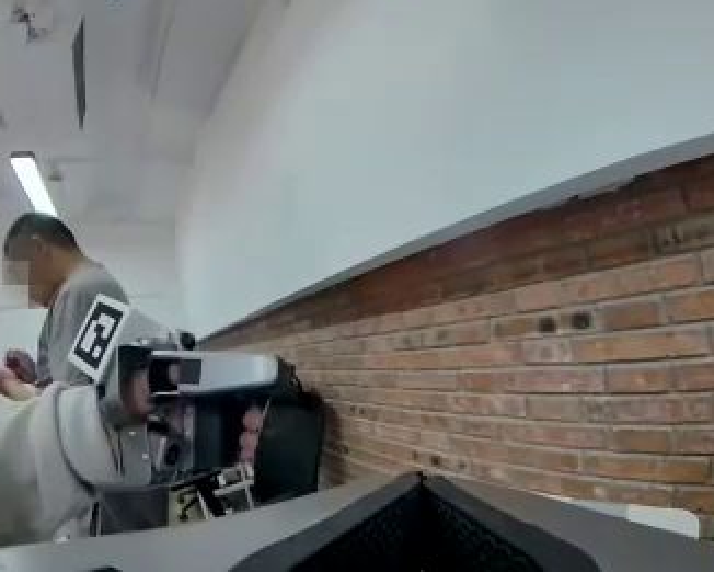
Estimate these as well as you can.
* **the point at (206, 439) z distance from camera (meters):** 0.26
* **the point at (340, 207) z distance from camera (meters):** 0.93
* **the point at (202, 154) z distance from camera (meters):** 2.64
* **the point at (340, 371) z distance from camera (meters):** 1.25
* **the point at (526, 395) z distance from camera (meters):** 0.62
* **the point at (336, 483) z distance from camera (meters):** 1.36
